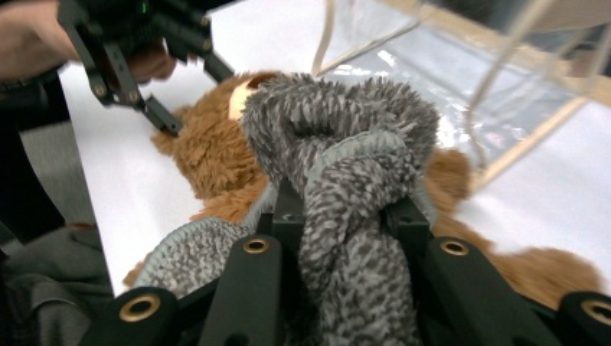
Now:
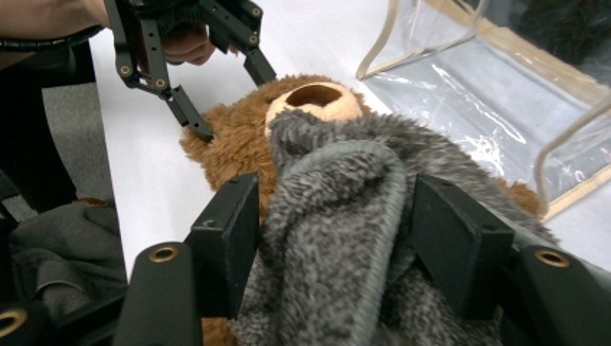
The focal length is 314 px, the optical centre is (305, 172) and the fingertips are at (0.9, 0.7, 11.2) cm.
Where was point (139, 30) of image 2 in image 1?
[105, 56]
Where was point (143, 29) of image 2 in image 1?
[108, 54]
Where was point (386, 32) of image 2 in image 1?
[329, 28]
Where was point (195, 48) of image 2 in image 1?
[158, 64]
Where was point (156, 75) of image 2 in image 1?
[128, 90]
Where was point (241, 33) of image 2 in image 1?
[195, 42]
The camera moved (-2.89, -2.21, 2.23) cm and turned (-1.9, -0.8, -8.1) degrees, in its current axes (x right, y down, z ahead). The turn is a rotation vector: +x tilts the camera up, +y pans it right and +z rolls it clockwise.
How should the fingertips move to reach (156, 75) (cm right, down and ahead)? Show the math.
In image 1: (128, 90)
Lens distortion: small
Corrected for the turn = (128, 90) rotated by (1.9, 0.8, 8.1) degrees = (146, 55)
Parallax in y = 55 − 75 = -20 px
Pixels from centre = 55 − 172 = -117 px
Depth = (focal length × move down − pixels from centre × move ahead) ÷ parallax = (314 × (-2.21) − (-117) × 2.23) ÷ (-20) = (-693.94 − (-260.91)) ÷ (-20) = -433.03 ÷ (-20) = 21.7 cm
Right of the camera = (x − centre x) × depth ÷ focal length = (156 − 305) × 21.7 ÷ 314 = -10.3 cm
Down from the camera = (y − centre y) × depth ÷ focal length = (75 − 172) × 21.7 ÷ 314 = -6.7 cm
From the fingertips = (right, down, depth) − fingertips = (-10.3, -6.7, 21.7) − (0.9, 0.7, 11.2) = (-11.2, -7.4, 10.5) cm
Would the fingertips close on that exact spot? no
